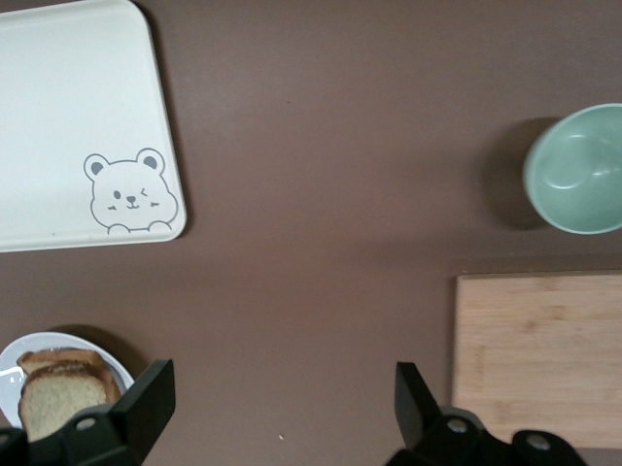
- Which way should I jog the tool to line it up with the green bowl located at (577, 169), left or right? Reply in plain English.
- Compared with the jaws, the green bowl located at (577, 169) is off to the right.
- I'd like to know the vertical offset, gripper frame, from my fingers' line to the green bowl located at (577, 169). Answer in cm. Round it. Reply in plain English.
- For the arm to point straight at the green bowl located at (577, 169), its up/down shift in the gripper's own frame is 10 cm up.
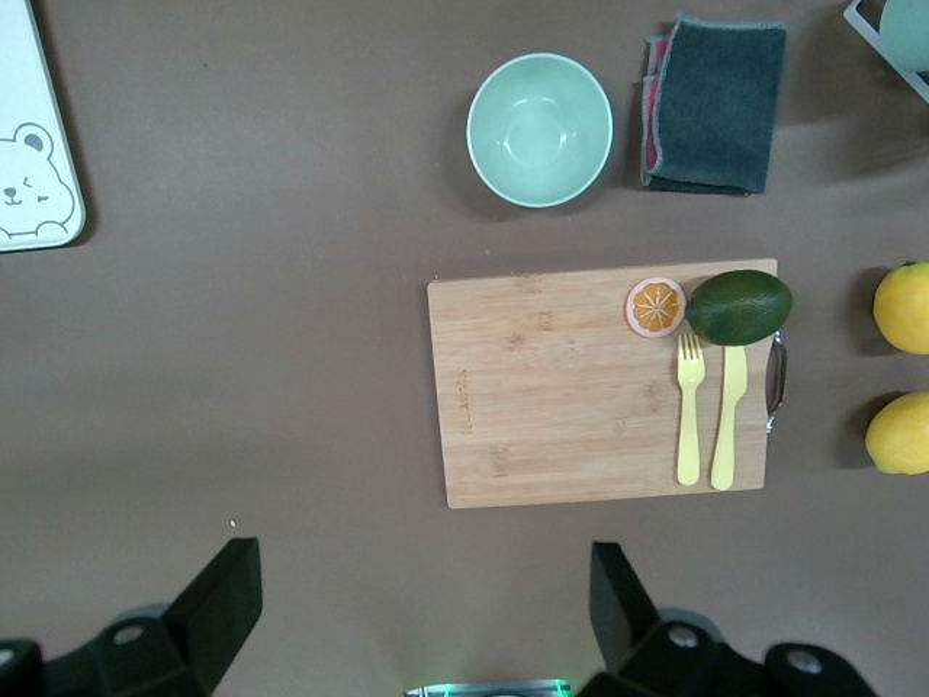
- Which way should I jog the tool to line it up with the cutting board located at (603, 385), left or right? Reply in plain English.
- Compared with the jaws, the cutting board is off to the right.
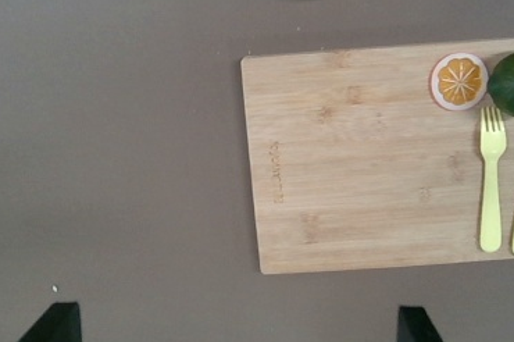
- Which way should I jog the tool to line it up with the cutting board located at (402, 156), left or right? Reply in plain English.
- Compared with the jaws, the cutting board is off to the right.
